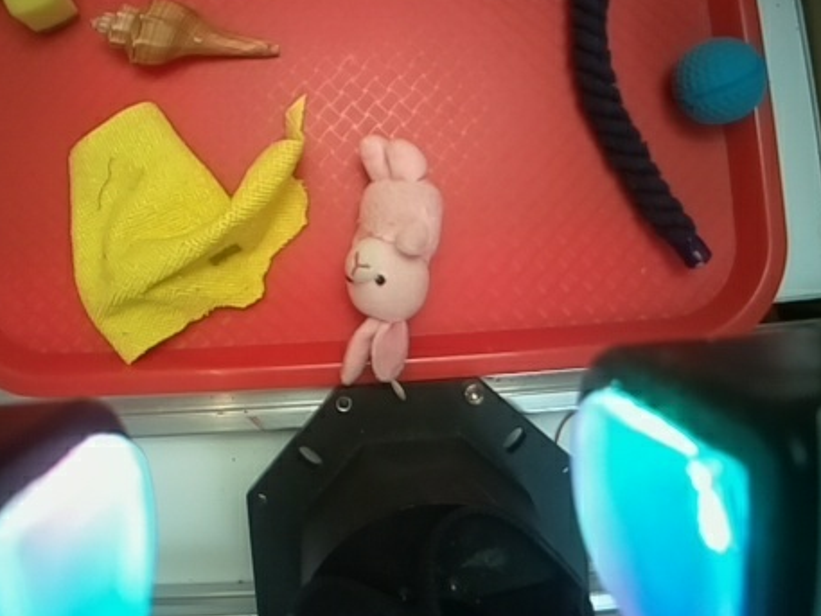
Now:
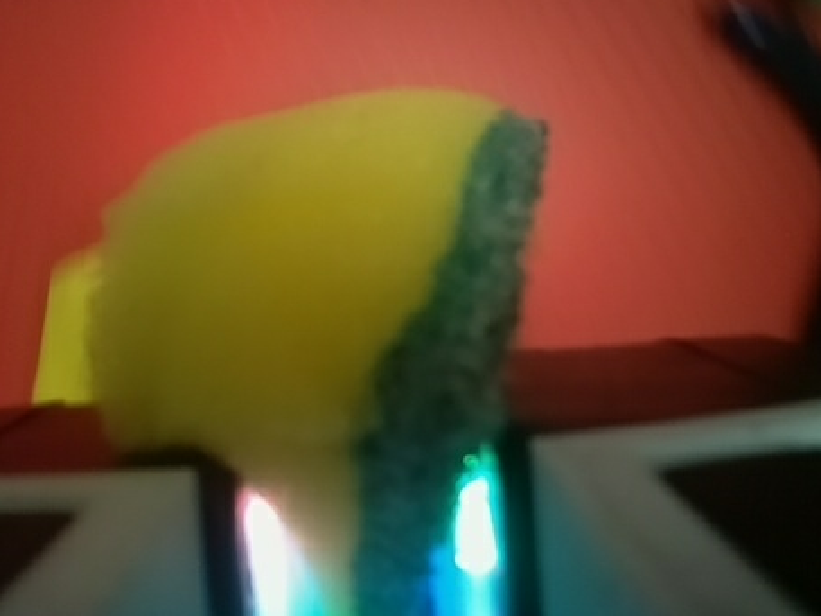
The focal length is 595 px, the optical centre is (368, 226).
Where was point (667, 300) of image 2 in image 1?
[466, 67]
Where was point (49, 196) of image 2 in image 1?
[54, 110]
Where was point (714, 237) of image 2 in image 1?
[484, 20]
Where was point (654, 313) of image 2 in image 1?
[460, 77]
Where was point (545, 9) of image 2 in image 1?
out of view
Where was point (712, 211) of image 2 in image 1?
[477, 4]
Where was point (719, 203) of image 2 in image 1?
out of view
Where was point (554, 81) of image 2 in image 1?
out of view
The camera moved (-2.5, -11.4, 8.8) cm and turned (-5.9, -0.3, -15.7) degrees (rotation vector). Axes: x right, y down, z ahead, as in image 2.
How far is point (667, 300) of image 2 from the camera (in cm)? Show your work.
In image 1: (466, 67)
Lens distortion: small
Corrected for the turn = (466, 67) rotated by (5.9, 0.3, 15.7) degrees = (521, 34)
Parallax in y = 34 − 300 = -266 px
Pixels from centre = 34 − 226 = -192 px
Depth = (focal length × move down − pixels from centre × move ahead) ÷ parallax = (595 × (-11.4) − (-192) × 8.8) ÷ (-266) = (-6783 − (-1689.6)) ÷ (-266) = -5093.4 ÷ (-266) = 19.1 cm
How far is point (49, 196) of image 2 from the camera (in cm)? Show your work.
In image 1: (54, 110)
Lens distortion: small
Corrected for the turn = (54, 110) rotated by (5.9, 0.3, 15.7) degrees = (100, -38)
Parallax in y = -38 − 196 = -234 px
Pixels from centre = -38 − 226 = -264 px
Depth = (focal length × move down − pixels from centre × move ahead) ÷ parallax = (595 × (-11.4) − (-264) × 8.8) ÷ (-234) = (-6783 − (-2323.2)) ÷ (-234) = -4459.8 ÷ (-234) = 19.1 cm
